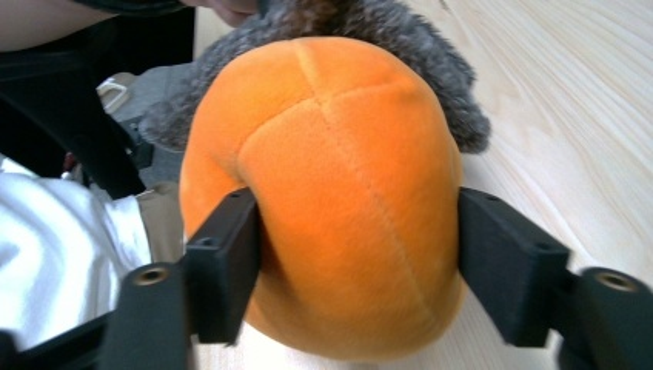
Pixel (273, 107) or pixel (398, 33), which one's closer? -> Pixel (273, 107)
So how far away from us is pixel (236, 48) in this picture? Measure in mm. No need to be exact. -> 131 millimetres
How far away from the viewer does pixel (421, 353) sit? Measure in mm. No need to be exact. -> 164 millimetres
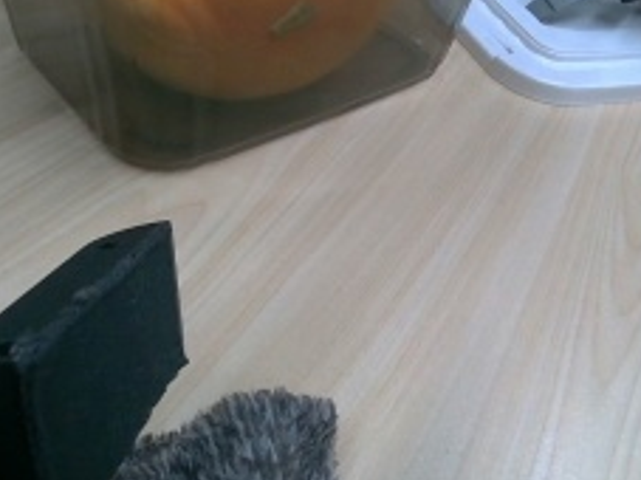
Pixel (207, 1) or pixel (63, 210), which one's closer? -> Pixel (207, 1)
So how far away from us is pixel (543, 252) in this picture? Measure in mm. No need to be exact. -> 258 millimetres
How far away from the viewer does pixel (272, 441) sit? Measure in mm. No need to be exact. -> 159 millimetres
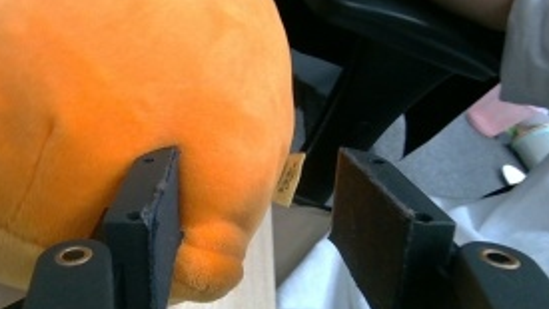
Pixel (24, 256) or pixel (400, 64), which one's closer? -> Pixel (24, 256)
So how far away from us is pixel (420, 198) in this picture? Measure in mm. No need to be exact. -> 83 millimetres
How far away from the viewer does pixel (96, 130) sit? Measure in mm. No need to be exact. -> 91 millimetres
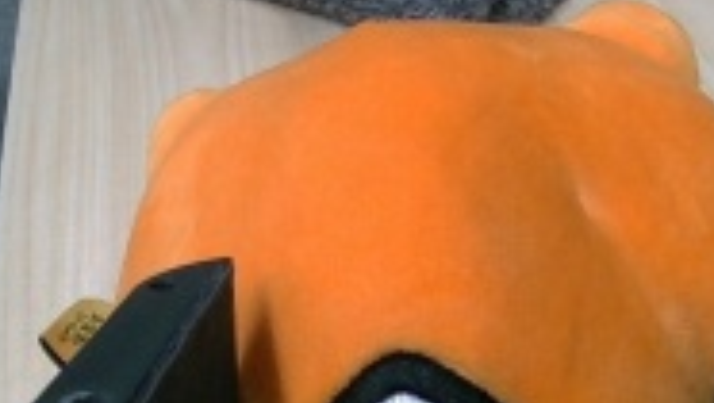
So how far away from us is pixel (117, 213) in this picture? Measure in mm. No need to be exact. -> 255 millimetres
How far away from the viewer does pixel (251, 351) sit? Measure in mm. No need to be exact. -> 97 millimetres
